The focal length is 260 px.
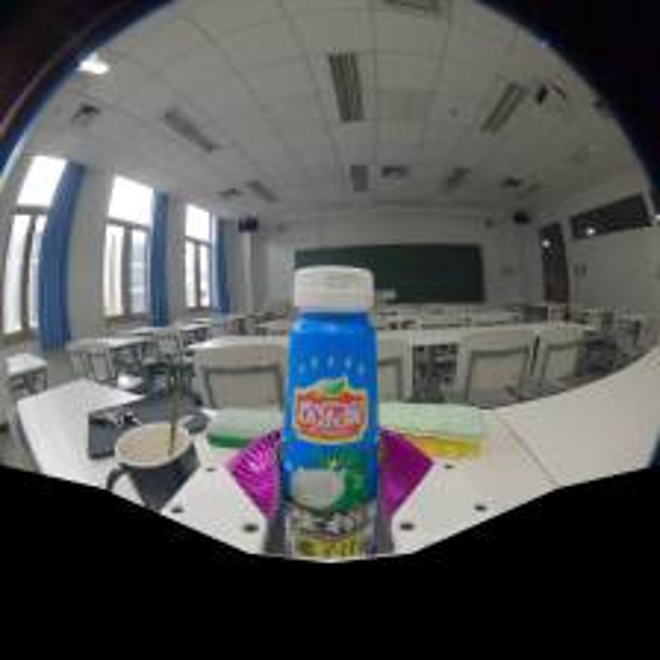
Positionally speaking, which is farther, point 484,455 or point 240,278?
point 240,278

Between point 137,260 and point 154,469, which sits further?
point 137,260

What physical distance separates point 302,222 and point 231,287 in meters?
2.38

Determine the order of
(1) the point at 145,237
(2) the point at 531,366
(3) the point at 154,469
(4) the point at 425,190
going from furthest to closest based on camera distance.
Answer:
(4) the point at 425,190 > (1) the point at 145,237 > (2) the point at 531,366 > (3) the point at 154,469

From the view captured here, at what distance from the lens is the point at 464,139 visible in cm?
234.0

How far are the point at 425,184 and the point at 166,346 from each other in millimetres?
4893

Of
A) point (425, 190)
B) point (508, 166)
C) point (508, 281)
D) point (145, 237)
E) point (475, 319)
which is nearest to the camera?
point (475, 319)

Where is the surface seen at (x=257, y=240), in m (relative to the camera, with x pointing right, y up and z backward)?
(-1.837, 2.256, -6.111)

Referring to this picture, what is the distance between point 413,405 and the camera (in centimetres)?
34.9

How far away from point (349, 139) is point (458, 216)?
13.968 feet

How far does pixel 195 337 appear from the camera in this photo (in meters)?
2.44

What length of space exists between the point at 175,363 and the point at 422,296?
537.7 centimetres

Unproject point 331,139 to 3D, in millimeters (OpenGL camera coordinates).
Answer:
(15, 2398, -2625)

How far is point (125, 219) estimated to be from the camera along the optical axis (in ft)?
9.09

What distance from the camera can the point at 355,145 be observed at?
2790 mm

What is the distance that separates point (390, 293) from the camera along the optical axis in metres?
4.80

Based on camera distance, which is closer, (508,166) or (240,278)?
(508,166)

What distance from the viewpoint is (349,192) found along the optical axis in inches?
179.99

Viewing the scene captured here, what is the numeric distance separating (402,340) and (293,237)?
5.74m

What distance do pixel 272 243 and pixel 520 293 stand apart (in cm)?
687.2

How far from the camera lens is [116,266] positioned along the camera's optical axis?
283.3 cm

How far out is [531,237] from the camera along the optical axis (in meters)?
4.89

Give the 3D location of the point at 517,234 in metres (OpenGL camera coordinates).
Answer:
(5.206, 2.641, -5.388)
